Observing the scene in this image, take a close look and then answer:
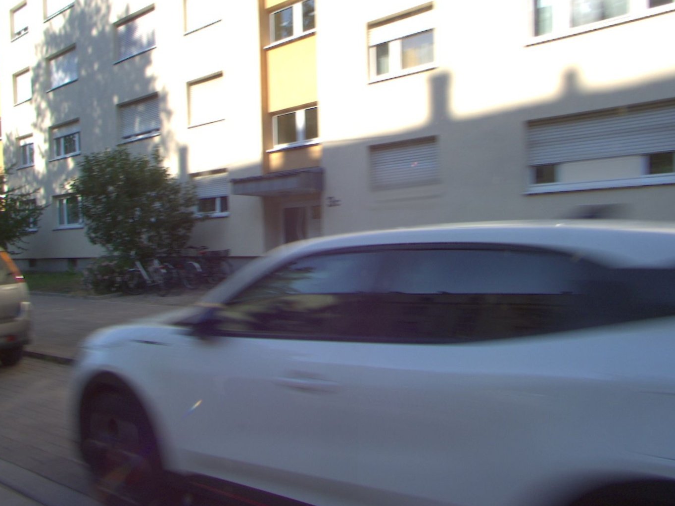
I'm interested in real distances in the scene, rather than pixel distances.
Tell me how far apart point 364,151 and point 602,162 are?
16.1ft

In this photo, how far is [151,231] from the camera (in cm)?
1357

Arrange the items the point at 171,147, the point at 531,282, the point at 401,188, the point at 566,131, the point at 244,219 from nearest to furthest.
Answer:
the point at 531,282
the point at 566,131
the point at 401,188
the point at 244,219
the point at 171,147

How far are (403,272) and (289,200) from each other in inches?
462

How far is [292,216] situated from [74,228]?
10.2 m

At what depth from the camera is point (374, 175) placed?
11.7 metres

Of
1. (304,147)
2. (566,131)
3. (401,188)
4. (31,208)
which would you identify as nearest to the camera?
(566,131)

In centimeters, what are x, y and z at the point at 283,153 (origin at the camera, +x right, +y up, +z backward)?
(-152, 266, -1340)

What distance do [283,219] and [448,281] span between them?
1234 centimetres

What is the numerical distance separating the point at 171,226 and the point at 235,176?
226 cm

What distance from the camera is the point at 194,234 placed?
15043 mm

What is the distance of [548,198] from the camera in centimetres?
947

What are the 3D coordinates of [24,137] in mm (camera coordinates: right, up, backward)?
(-14298, 5066, -21442)

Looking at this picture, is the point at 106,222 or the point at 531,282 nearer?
the point at 531,282

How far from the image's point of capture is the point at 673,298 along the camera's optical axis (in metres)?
1.51

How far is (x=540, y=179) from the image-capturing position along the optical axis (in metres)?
10.2

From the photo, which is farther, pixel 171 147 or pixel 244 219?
pixel 171 147

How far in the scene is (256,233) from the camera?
1360 cm

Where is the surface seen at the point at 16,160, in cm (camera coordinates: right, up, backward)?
(-1481, 410, -2163)

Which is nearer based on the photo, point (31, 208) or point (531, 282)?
point (531, 282)

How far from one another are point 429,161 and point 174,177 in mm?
7070

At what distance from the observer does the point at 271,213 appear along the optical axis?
13.7 meters

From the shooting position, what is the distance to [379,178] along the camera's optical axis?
11634 mm
